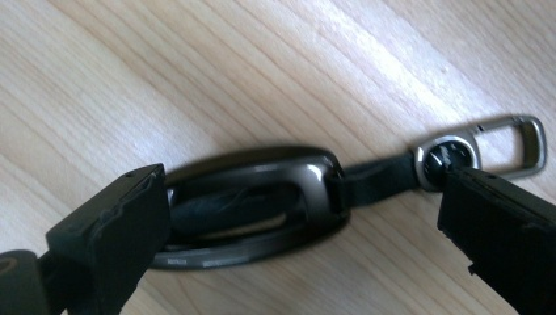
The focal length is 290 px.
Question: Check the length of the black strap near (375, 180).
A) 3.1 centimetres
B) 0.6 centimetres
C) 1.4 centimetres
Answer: A

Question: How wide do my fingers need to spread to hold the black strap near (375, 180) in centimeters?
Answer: 1.4 centimetres

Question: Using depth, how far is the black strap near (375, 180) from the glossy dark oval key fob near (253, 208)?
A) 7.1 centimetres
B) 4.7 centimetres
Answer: B

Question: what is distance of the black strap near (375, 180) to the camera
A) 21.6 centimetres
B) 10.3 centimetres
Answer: B

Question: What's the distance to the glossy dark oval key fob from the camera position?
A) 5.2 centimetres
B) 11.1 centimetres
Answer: B

